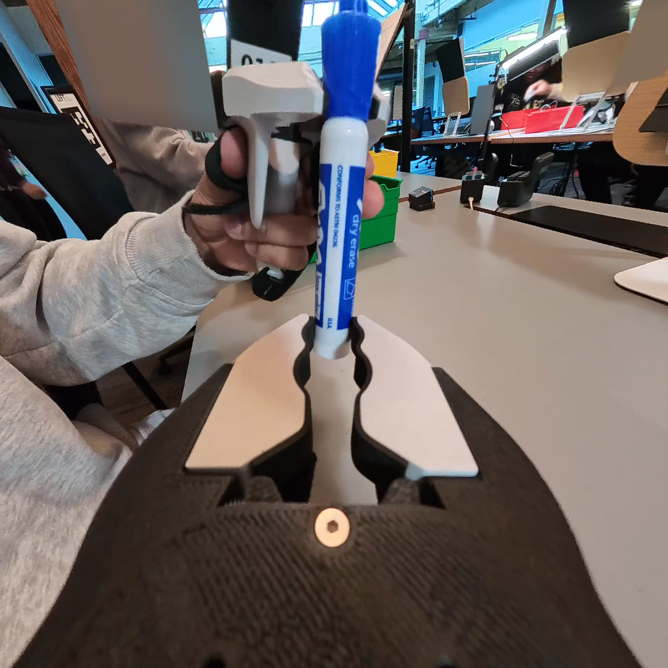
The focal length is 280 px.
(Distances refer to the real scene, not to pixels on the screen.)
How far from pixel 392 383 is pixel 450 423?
0.80 inches

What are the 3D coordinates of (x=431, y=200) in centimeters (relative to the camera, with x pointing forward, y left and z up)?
(66.5, -23.1, 31.7)

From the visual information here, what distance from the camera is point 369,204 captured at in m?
0.160

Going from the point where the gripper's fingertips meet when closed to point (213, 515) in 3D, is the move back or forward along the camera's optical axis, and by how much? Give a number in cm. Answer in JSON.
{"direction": "back", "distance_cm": 9.4}

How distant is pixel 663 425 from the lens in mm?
184

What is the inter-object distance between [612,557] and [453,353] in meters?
0.160

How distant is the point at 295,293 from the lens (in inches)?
16.20

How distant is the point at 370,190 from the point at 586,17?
2.100m

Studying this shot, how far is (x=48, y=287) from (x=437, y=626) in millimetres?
355

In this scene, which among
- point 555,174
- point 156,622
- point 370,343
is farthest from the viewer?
point 555,174

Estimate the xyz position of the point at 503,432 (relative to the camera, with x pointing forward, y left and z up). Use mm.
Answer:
(74, -44, -26)

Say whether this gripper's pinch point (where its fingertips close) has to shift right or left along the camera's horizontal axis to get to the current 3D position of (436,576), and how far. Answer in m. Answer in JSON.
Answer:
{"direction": "right", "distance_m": 0.017}

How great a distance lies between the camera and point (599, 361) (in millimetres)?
235

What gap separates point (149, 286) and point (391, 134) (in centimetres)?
447.1

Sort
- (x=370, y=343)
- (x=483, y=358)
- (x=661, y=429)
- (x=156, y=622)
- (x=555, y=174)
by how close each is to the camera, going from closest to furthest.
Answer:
(x=156, y=622) < (x=370, y=343) < (x=661, y=429) < (x=483, y=358) < (x=555, y=174)

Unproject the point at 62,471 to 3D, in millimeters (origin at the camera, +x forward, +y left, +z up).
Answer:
(222, 215, -109)

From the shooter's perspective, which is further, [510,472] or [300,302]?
[300,302]

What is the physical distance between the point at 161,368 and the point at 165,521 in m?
1.647

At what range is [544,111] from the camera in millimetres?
1718

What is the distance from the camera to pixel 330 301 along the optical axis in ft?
0.391

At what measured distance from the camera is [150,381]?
1419mm

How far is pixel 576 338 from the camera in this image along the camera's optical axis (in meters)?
0.260

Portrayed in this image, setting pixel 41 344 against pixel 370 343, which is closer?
pixel 370 343

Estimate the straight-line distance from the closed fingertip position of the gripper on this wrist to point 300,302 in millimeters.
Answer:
251

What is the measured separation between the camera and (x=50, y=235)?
118.2cm

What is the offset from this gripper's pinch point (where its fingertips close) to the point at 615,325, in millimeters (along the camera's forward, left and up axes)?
(121, -268, 1)
